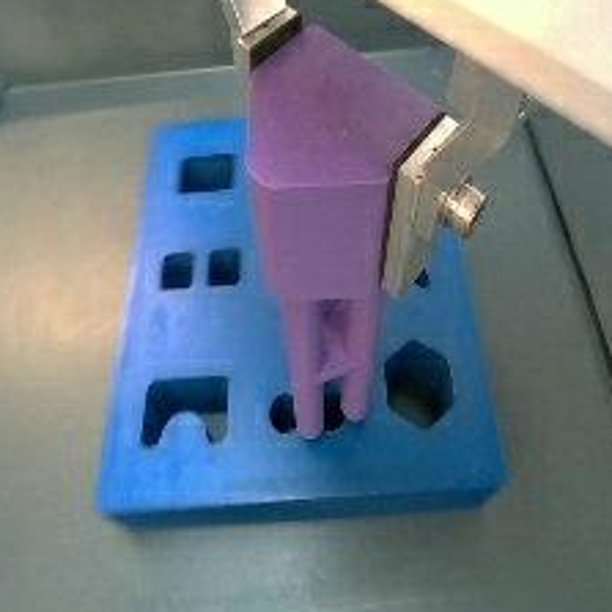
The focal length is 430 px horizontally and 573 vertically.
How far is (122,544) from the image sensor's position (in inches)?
10.88

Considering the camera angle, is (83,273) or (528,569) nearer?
(528,569)

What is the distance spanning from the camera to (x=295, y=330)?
0.553 feet

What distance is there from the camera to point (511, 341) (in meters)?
0.315

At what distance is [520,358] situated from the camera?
1.017ft

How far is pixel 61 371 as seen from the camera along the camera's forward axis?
1.066 feet

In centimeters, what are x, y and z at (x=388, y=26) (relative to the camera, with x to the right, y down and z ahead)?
(8.4, -21.4, 42.8)

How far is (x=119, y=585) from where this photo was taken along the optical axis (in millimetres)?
267

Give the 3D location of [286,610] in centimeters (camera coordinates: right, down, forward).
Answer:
(-1.1, 13.6, 25.7)

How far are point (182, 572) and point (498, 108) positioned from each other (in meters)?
0.265

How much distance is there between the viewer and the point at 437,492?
235 mm

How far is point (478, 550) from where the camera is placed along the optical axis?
10.38 inches

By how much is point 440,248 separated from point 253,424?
0.153m

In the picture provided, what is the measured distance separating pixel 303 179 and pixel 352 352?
9.4 cm

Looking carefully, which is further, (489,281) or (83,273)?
(83,273)

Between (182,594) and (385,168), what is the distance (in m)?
0.240

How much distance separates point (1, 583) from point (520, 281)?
0.393 m

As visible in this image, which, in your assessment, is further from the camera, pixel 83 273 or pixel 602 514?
pixel 83 273

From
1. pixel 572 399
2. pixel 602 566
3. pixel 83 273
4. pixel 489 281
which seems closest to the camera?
pixel 602 566

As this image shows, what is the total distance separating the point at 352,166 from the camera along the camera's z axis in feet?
0.367

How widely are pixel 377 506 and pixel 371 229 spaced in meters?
0.170

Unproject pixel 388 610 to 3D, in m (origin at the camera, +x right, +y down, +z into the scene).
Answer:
(0.049, 0.135, 0.254)

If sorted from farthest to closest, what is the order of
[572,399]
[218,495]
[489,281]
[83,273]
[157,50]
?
[157,50], [83,273], [489,281], [572,399], [218,495]
